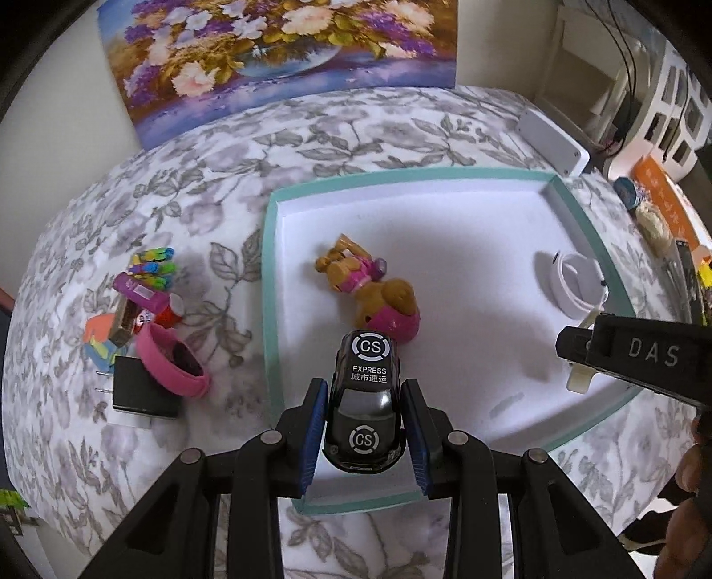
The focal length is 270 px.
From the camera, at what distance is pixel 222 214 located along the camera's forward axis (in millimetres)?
232

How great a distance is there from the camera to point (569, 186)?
0.793 ft

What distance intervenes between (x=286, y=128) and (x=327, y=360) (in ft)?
0.995

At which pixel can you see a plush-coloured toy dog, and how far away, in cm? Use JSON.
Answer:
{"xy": [369, 290], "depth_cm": 15.1}

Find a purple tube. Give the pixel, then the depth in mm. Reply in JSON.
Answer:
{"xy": [142, 297], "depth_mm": 164}

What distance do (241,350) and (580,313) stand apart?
0.846 feet

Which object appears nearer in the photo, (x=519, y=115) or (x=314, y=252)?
(x=314, y=252)

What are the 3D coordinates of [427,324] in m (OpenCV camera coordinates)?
(0.045, 0.007, 0.180)

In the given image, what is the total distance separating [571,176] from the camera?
0.793ft

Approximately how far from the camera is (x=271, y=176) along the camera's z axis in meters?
0.245

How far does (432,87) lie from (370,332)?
0.461 meters

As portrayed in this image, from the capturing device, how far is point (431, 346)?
0.570ft

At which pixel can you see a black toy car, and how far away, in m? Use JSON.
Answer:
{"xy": [365, 401], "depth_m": 0.105}

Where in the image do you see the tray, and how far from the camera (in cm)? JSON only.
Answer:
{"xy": [270, 285], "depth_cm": 17.2}

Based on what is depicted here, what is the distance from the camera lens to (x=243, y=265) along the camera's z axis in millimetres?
208

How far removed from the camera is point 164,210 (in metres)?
0.244

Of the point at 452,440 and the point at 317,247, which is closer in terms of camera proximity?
the point at 452,440

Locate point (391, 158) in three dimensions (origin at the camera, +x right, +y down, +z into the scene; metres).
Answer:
(0.032, -0.161, 0.251)

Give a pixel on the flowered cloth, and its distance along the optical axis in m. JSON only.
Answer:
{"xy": [311, 142], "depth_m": 0.268}

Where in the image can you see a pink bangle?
[168, 366]

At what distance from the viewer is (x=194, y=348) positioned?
0.182 m

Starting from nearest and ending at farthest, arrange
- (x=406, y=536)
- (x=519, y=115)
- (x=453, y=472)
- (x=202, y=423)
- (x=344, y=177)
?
(x=453, y=472), (x=406, y=536), (x=202, y=423), (x=344, y=177), (x=519, y=115)

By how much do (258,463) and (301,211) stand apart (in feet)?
0.669
